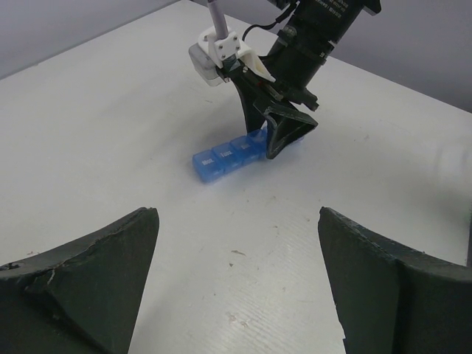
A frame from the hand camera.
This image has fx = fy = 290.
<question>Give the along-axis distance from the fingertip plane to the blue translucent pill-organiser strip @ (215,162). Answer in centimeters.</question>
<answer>~16.9 cm</answer>
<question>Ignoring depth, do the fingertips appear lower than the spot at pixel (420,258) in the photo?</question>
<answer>nope</answer>
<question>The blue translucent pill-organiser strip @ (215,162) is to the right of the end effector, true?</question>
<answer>nope</answer>
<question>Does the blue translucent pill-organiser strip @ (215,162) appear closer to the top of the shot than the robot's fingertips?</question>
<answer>yep</answer>
